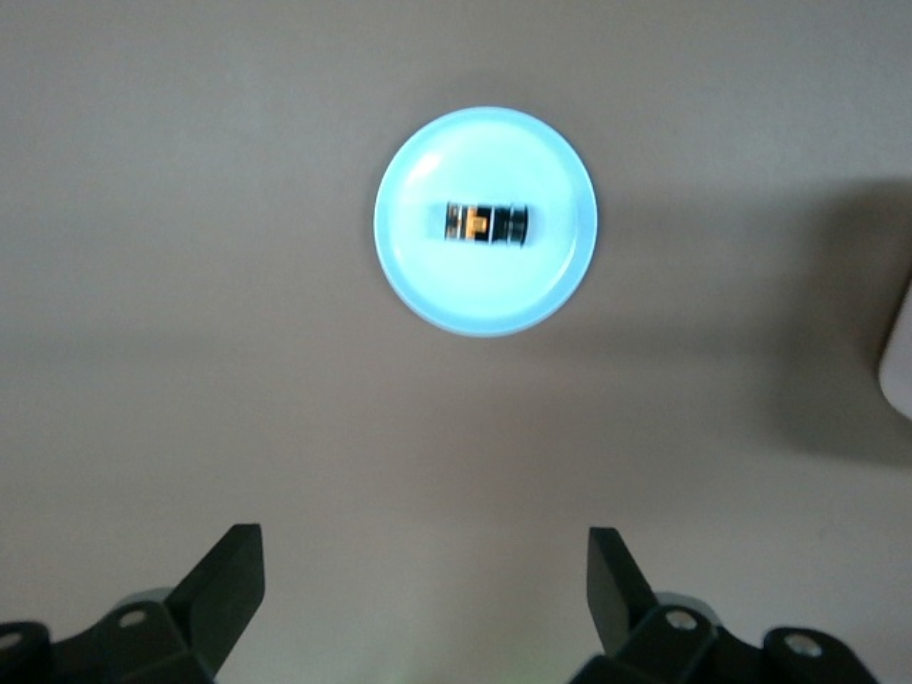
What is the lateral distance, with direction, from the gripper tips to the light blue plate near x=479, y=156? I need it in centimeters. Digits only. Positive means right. 2.5
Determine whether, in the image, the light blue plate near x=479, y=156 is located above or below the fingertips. above
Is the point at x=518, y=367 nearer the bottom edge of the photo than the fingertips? no
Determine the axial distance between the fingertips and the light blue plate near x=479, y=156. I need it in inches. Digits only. 12.1
